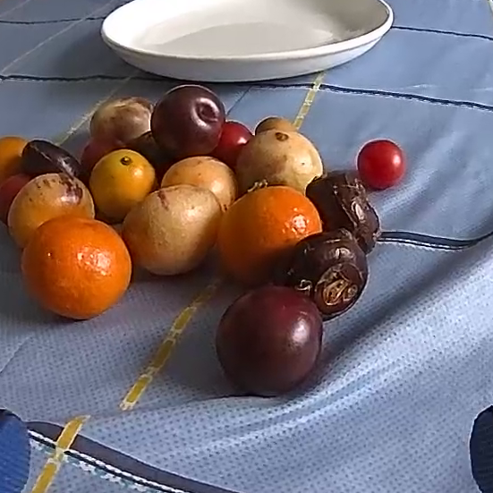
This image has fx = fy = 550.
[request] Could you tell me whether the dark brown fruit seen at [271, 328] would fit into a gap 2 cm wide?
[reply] Nope
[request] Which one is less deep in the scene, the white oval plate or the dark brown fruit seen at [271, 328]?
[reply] The dark brown fruit
